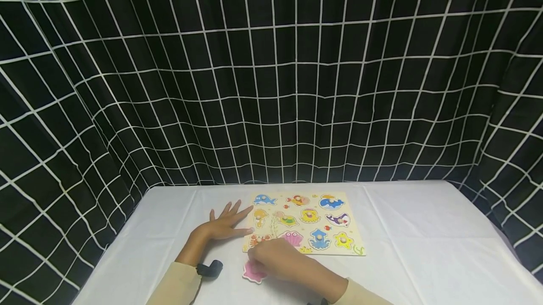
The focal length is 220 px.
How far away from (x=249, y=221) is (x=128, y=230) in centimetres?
34.7

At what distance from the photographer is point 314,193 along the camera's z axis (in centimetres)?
68.7

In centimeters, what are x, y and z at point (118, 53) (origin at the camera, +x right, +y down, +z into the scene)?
(-33.7, -26.7, 53.0)

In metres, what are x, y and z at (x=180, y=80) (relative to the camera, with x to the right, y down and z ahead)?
(-0.200, -0.206, 0.560)

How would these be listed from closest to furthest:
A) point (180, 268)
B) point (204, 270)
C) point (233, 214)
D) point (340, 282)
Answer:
point (340, 282), point (180, 268), point (204, 270), point (233, 214)

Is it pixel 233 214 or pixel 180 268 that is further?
pixel 233 214

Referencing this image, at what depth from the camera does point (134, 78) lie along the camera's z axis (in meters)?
0.565

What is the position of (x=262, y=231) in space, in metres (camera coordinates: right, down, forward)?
(0.007, 0.232, 0.594)

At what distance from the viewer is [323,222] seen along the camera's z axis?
599 mm

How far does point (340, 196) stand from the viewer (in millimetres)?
672

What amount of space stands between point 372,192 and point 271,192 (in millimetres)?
315

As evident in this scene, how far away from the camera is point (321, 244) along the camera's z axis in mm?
545

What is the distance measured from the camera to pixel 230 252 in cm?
54.9

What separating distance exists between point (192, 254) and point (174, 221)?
0.660ft

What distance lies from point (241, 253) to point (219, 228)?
3.44 inches

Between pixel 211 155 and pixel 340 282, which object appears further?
pixel 211 155

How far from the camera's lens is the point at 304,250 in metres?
0.536

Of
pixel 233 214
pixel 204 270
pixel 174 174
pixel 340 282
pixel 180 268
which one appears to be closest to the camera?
pixel 340 282

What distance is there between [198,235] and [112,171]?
0.975 feet

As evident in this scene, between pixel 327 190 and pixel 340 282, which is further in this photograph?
pixel 327 190

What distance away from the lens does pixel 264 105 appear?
22.85 inches

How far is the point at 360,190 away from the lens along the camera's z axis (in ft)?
2.272

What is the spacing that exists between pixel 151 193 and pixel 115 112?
12.38 inches
